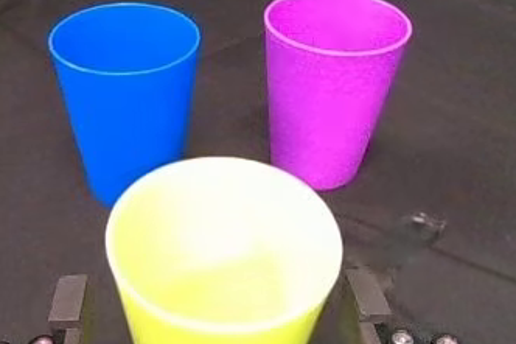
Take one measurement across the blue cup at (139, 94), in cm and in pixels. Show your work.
Real size ≈ 5.6 cm
Edges: (68, 115), (195, 79)
Size in the image = √((195 − 68)² + (115 − 79)²) = 132 px
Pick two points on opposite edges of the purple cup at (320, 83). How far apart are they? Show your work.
Real size ≈ 5.7 cm
Edges: (266, 63), (383, 108)
Size in the image = √((383 − 266)² + (108 − 63)²) = 125 px
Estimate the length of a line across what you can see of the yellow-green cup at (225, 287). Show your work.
Real size ≈ 5.8 cm
Edges: (119, 295), (338, 279)
Size in the image = √((338 − 119)² + (295 − 279)²) = 220 px
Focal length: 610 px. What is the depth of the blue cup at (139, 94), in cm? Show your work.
Distance from the camera = focal length × real size ÷ size in the image = 610 × 5.6 ÷ 132 = 25.9 cm
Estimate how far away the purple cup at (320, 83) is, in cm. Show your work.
Distance from the camera = focal length × real size ÷ size in the image = 610 × 5.7 ÷ 125 = 27.8 cm
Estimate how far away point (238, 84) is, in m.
0.380
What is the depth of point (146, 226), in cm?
18.3
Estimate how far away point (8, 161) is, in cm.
32.1
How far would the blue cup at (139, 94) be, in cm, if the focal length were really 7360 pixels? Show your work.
Distance from the camera = focal length × real size ÷ size in the image = 7360 × 5.6 ÷ 132 = 312.2 cm
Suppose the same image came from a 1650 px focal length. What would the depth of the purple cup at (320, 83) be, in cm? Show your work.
Distance from the camera = focal length × real size ÷ size in the image = 1650 × 5.7 ÷ 125 = 75.2 cm
